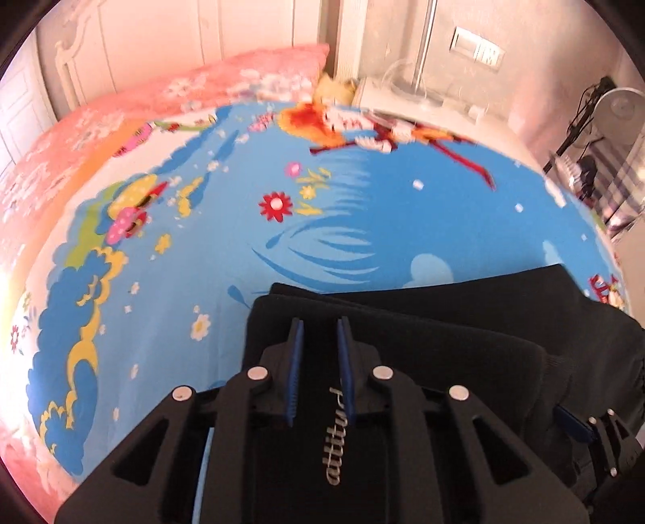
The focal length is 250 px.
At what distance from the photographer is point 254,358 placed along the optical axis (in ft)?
0.46

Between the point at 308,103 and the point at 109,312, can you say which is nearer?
the point at 109,312

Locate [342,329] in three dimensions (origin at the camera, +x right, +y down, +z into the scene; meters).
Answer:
(0.009, 0.029, 0.113)

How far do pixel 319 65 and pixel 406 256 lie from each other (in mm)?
500

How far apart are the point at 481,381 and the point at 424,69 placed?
0.78 m

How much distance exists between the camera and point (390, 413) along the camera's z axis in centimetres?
6.1

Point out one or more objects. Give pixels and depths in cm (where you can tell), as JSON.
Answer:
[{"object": "black pants", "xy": [444, 323]}, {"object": "pink floral quilt", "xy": [121, 113]}, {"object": "rack", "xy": [597, 133]}, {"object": "blue cartoon-print sheet", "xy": [343, 210], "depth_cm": 23.7}]

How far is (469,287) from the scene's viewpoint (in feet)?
0.60

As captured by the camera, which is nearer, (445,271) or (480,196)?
(445,271)

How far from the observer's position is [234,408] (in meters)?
0.06

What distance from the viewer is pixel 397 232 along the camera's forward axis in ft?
0.74

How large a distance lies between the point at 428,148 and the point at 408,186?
109 millimetres

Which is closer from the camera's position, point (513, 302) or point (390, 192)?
point (513, 302)

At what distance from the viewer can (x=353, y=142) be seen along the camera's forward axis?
11.83 inches

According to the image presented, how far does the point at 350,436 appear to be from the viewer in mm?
114

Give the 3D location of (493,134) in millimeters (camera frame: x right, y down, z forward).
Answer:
(431, -334, 459)

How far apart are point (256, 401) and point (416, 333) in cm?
10.2

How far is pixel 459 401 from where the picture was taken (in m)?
0.06
